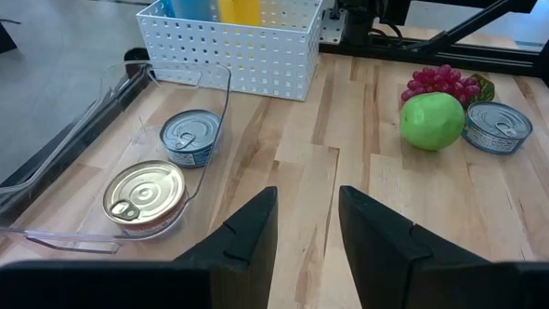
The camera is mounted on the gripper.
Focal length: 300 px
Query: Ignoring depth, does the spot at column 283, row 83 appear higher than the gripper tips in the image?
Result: yes
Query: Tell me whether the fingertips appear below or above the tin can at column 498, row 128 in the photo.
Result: below
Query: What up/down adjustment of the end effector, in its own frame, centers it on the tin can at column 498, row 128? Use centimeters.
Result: down by 6.9
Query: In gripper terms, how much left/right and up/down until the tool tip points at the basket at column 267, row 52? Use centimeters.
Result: left by 3.7, up by 3.0
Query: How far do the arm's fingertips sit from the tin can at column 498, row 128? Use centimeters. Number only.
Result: 43.4
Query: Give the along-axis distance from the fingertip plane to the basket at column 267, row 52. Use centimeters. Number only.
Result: 39.1
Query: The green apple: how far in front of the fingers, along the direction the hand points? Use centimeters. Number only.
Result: 28.6
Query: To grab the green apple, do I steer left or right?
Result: right
